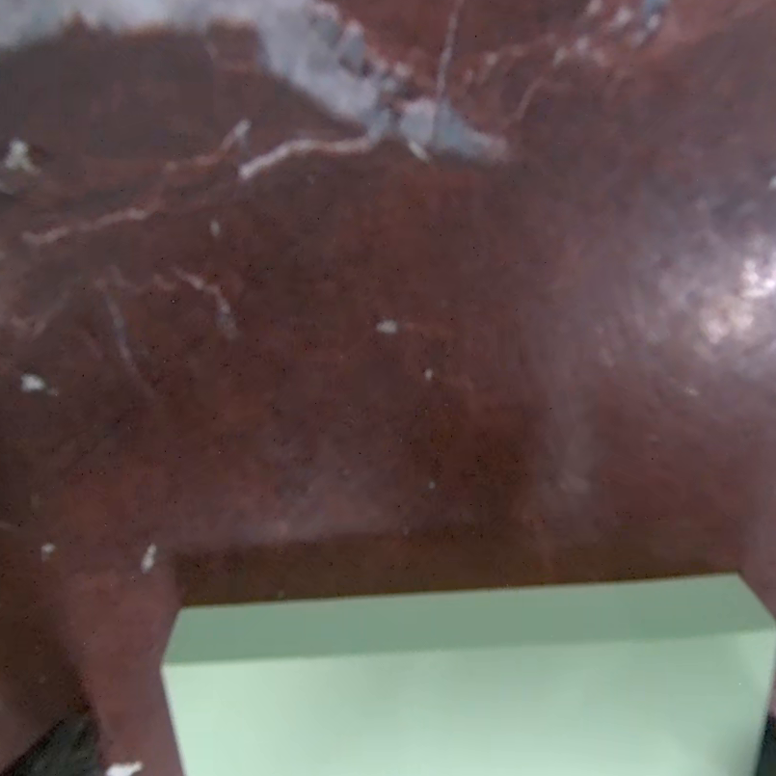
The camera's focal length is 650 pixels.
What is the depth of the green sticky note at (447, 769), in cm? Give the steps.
True size ≈ 7.7 cm
Edge pixels: (183, 769), (754, 769)
Size in pixels = 754 − 183 = 571 px
Depth = focal length × true size ÷ size in pixels = 650 × 7.7 ÷ 571 = 8.8 cm
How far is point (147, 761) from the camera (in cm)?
9.9
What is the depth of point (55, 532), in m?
0.085
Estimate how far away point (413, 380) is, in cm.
7.9
